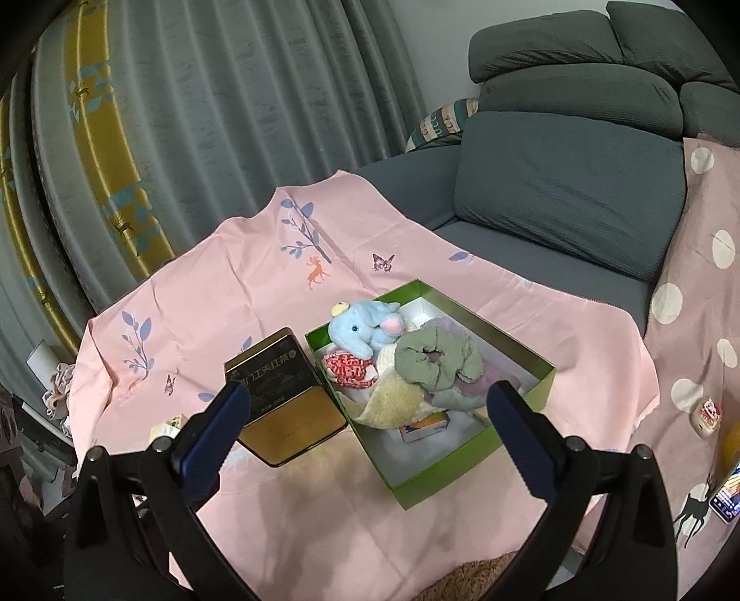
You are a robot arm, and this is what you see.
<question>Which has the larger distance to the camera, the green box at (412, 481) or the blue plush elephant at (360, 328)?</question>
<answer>The blue plush elephant</answer>
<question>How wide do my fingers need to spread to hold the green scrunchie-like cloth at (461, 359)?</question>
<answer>3.5 inches</answer>
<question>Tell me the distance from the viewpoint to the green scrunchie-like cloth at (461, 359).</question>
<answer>10.5 inches</answer>
